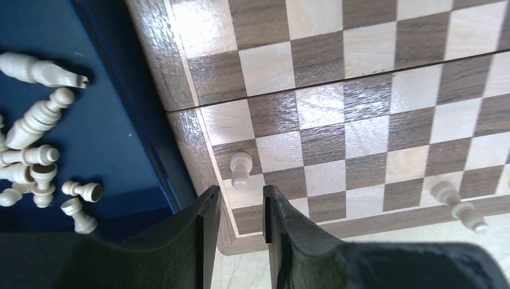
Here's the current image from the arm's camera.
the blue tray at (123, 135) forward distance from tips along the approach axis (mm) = 59
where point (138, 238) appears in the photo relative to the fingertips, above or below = below
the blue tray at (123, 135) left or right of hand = left
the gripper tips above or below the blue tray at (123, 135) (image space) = below
